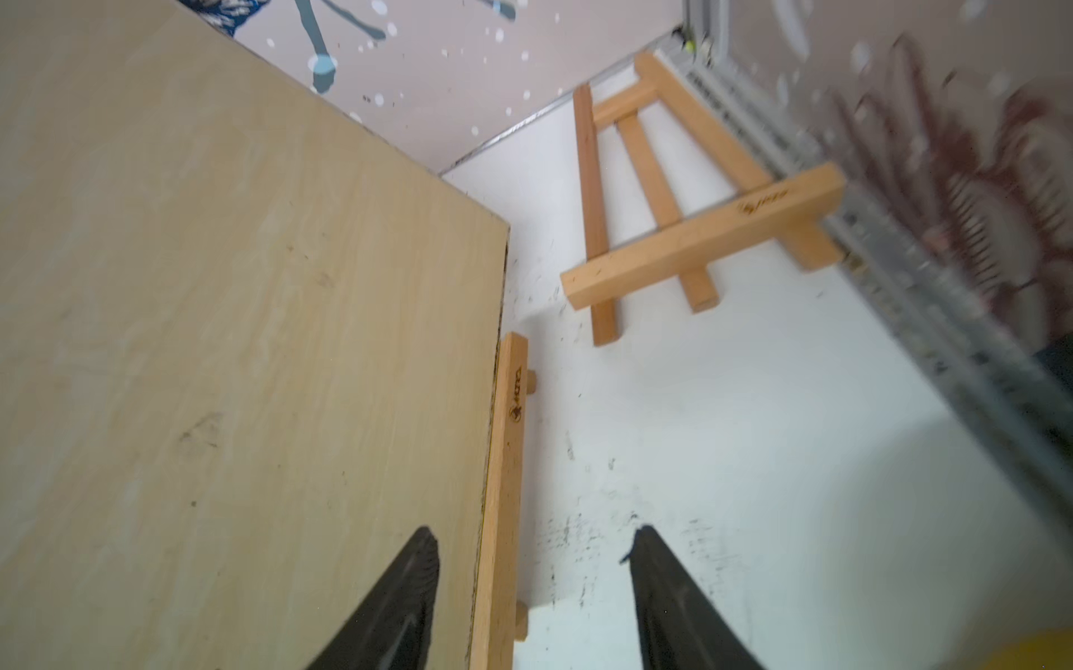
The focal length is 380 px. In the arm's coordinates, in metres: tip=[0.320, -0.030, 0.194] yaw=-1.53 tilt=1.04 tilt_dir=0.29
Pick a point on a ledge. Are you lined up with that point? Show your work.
Ledge: at (504, 464)
Going straight down, the gripper lands at: (647, 557)
Offset right in the picture ≈ -0.075 m
Offset up in the picture ≈ 0.048 m
Picture right, in the arm's axes = (cos(yaw), sin(yaw)) = (cos(-1.53), sin(-1.53)) = (0.041, -0.999)
Picture up, in the arm's axes = (-sin(yaw), cos(yaw)) = (0.999, 0.041)
Move = offset right × picture right + offset up × picture up = -0.075 × (0.041, -0.999) + 0.048 × (0.999, 0.041) = (0.045, 0.077) m
New position = tip + move = (0.320, -0.030) + (0.045, 0.077) = (0.365, 0.047) m
Distance to move = √(0.045² + 0.077²) = 0.089 m
Lined up (within 0.02 m)? 0.089 ≥ 0.02, so no
